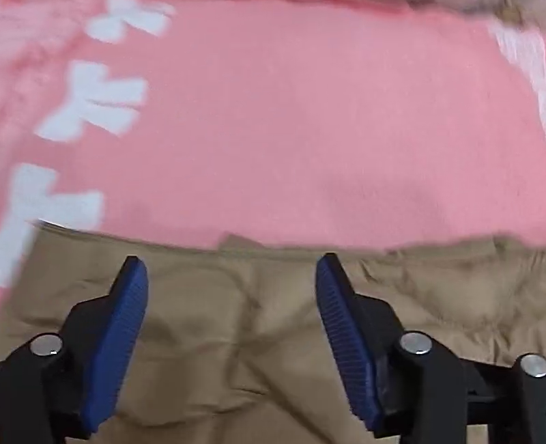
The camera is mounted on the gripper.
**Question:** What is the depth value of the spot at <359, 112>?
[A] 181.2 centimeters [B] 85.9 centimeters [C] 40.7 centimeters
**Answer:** C

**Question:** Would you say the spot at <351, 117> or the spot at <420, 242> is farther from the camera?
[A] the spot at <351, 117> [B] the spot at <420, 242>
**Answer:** A

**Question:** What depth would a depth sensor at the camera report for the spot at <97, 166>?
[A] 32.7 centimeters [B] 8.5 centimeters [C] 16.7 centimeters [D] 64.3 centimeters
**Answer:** A

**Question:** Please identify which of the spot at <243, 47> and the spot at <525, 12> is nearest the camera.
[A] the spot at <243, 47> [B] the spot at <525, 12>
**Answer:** A

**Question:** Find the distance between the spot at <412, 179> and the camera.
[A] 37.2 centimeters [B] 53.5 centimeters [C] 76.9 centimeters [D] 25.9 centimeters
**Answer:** A

